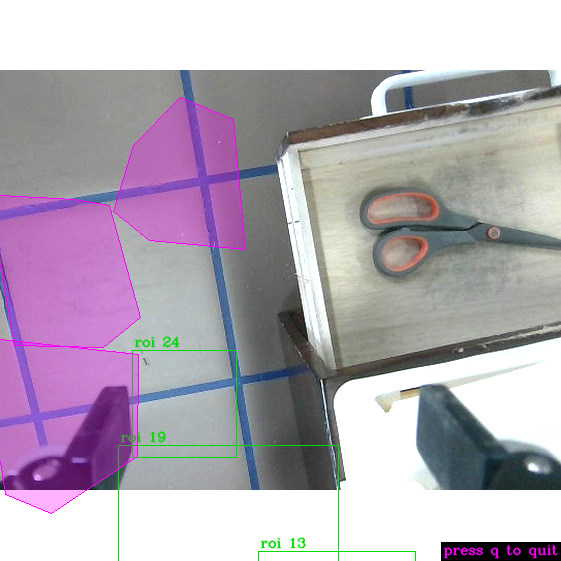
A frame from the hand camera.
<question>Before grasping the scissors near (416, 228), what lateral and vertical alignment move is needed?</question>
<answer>14.0 centimetres to the right, 2.2 centimetres up.</answer>
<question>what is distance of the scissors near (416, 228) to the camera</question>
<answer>About 42.8 centimetres.</answer>
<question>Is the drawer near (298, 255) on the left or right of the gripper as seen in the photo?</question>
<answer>Right.</answer>
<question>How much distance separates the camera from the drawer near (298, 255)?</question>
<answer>About 41.3 centimetres.</answer>
